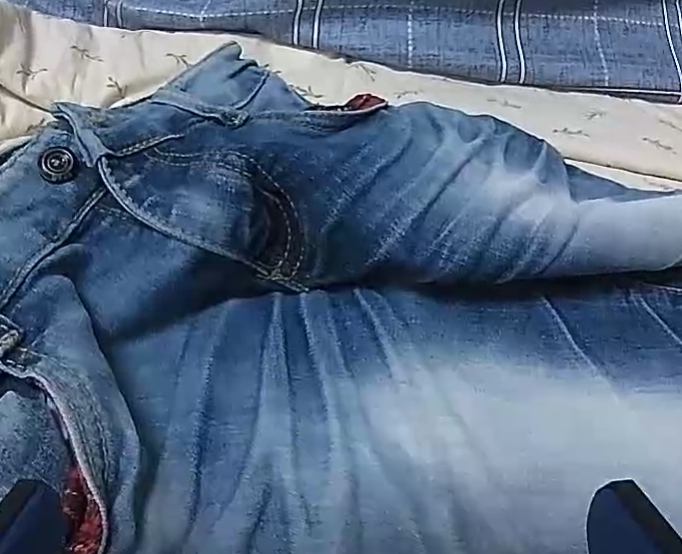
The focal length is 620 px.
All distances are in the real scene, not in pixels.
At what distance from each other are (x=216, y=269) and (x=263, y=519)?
0.316 ft

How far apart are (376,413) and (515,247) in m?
0.08

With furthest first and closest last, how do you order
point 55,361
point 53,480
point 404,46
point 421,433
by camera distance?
point 404,46, point 421,433, point 55,361, point 53,480

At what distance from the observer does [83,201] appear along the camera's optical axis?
219 mm

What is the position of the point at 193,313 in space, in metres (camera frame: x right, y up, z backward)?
(-0.055, -0.014, -0.224)

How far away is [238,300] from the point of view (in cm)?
23.1

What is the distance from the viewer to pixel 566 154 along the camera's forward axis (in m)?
0.36

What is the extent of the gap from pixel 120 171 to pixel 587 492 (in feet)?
0.66

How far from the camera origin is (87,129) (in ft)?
0.73

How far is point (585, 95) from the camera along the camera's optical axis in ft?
1.42

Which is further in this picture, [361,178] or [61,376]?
[361,178]

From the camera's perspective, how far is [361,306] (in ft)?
0.76

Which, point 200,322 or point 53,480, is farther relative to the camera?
point 200,322

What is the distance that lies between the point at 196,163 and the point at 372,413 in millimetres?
110

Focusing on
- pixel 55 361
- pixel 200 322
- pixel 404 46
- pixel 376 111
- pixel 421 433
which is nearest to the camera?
pixel 55 361

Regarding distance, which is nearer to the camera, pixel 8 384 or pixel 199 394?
pixel 8 384

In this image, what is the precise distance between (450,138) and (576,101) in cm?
21.1

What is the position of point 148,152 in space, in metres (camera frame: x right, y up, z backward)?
(-0.076, 0.050, -0.231)

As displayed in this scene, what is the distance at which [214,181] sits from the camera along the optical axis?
21.0cm

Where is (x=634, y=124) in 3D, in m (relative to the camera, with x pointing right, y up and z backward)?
(0.215, 0.113, -0.403)

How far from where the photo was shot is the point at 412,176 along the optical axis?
0.750ft

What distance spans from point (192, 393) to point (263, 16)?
31.8 cm

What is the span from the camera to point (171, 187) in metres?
0.22
